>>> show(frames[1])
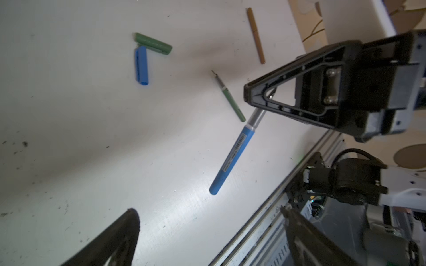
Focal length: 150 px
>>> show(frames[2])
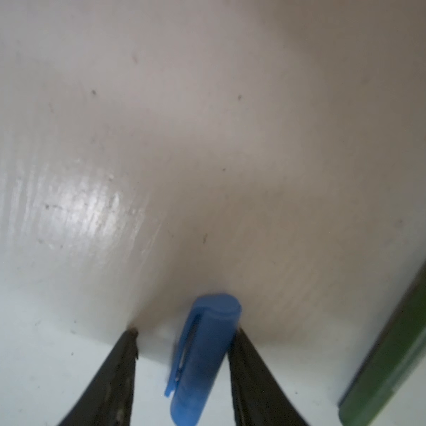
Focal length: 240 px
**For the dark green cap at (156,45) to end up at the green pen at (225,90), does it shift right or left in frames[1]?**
right

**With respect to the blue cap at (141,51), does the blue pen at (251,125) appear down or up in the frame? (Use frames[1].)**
down

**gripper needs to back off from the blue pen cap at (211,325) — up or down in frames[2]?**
down

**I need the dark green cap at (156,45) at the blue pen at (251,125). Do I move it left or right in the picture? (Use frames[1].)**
right

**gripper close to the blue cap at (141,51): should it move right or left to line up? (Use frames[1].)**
left

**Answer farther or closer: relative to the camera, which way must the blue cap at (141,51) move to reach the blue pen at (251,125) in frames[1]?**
closer

